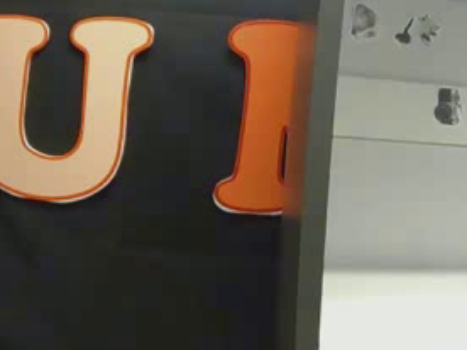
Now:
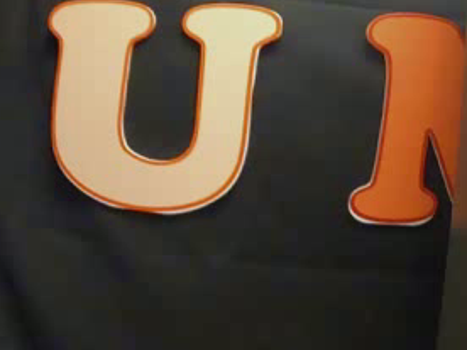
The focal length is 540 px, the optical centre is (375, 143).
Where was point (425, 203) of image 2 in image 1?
[281, 194]
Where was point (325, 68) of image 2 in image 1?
[192, 72]
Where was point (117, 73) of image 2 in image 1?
[18, 80]
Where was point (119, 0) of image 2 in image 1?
[20, 16]
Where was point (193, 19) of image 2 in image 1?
[80, 31]
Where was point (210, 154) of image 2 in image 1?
[93, 150]
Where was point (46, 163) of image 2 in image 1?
out of view
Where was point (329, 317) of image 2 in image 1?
[198, 296]
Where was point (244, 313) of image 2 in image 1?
[126, 291]
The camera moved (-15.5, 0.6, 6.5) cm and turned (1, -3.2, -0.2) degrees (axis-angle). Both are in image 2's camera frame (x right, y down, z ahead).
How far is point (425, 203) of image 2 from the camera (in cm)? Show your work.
Match in image 1: (281, 194)
Lens distortion: too large to triangulate
Estimated depth ≈ 67.7 cm
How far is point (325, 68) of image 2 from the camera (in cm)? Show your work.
Match in image 1: (192, 72)
Lens distortion: too large to triangulate
Estimated depth ≈ 67.9 cm
